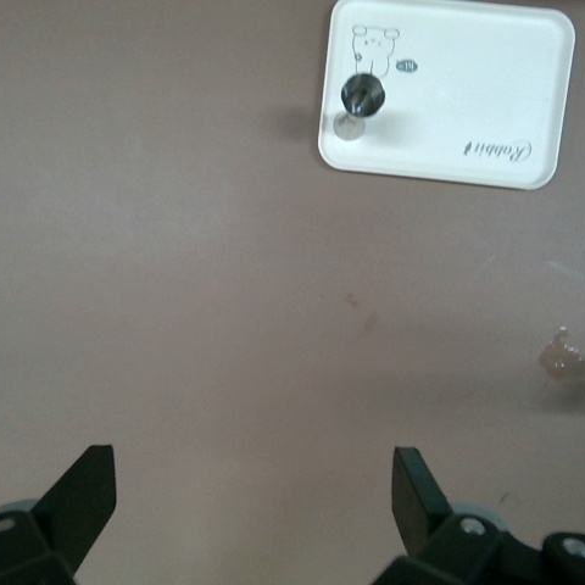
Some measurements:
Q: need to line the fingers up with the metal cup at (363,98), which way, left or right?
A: right
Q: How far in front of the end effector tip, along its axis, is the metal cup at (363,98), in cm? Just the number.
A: 35.7
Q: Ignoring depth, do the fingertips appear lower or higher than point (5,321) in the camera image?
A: lower
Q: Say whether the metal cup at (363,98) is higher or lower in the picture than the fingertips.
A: higher
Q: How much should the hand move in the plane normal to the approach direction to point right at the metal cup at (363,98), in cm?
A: right by 9.6, up by 24.3
